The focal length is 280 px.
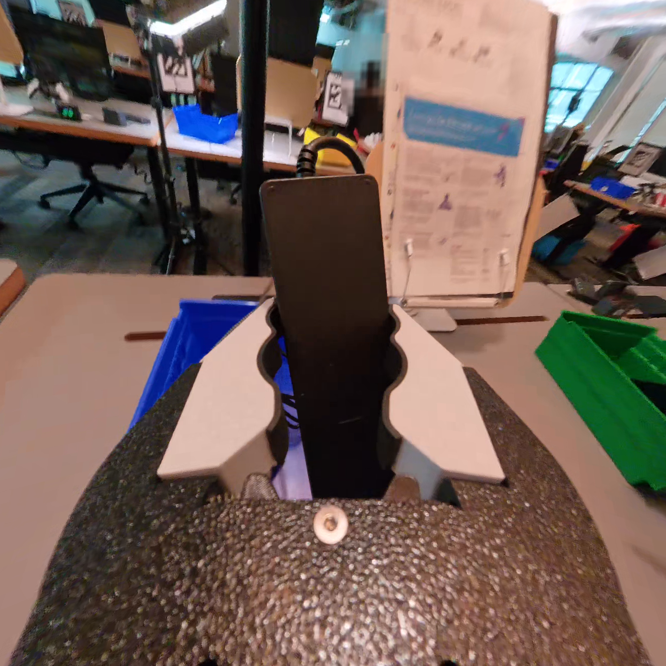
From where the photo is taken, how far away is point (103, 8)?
2.50 m

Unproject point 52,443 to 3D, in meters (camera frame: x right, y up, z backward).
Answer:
(-0.297, -0.117, -0.296)

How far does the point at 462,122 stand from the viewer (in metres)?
0.41

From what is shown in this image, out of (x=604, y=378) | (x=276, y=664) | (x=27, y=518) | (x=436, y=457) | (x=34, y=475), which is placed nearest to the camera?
(x=276, y=664)

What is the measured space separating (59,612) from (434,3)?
1.953ft

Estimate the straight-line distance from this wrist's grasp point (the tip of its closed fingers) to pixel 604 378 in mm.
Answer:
521

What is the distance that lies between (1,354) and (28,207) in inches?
99.11

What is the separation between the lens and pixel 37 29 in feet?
5.26

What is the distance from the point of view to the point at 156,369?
0.27m

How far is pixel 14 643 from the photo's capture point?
0.20 metres

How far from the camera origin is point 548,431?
1.442 feet

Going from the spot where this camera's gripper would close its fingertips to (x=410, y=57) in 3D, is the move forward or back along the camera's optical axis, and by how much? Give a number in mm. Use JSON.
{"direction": "forward", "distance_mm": 211}

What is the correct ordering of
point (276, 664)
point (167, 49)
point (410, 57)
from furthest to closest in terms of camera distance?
point (167, 49) → point (410, 57) → point (276, 664)

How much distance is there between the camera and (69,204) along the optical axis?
2087 millimetres

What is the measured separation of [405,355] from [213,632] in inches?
3.14

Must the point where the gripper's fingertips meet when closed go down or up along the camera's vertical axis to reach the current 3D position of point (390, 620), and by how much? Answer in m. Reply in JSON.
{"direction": "down", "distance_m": 0.055}

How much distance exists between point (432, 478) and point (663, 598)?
475 mm

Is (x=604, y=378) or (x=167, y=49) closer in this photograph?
(x=604, y=378)

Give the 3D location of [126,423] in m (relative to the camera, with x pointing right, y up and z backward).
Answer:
(-0.242, -0.106, -0.326)

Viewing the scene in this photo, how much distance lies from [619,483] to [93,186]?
288.1 cm

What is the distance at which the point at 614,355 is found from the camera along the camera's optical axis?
594 mm

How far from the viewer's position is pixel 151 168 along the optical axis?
148.5cm

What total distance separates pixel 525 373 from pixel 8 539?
71.6cm

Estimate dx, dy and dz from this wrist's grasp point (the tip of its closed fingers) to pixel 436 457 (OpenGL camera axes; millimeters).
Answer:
(24, -44, 87)

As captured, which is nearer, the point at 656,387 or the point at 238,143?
the point at 656,387

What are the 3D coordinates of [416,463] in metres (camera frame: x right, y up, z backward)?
(0.020, -0.031, -0.067)

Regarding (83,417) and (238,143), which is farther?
(238,143)
